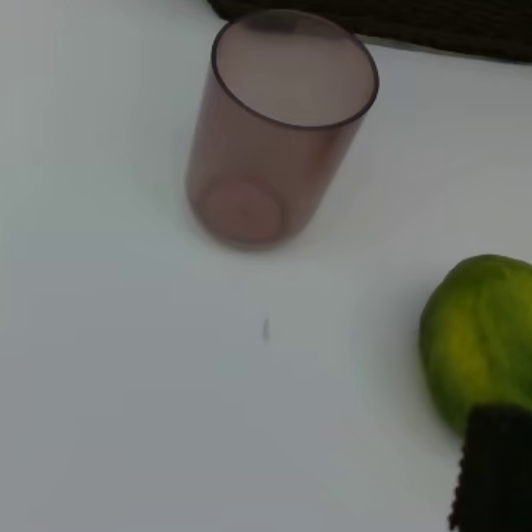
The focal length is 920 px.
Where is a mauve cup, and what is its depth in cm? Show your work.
Pixel: (291, 89)
Endpoints: (258, 247), (306, 14)
Size in pixels = sqrt((306 - 258)^2 + (247 - 14)^2) = 238 px
Actual size ≈ 10.7 cm
Distance = focal length * actual size / size in pixels = 920 * 10.7 / 238 = 41.4 cm
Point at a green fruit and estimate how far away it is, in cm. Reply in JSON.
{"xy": [500, 328], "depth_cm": 36.2}
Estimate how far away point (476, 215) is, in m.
0.463
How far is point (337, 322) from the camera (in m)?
0.417
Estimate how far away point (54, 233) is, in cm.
42.9
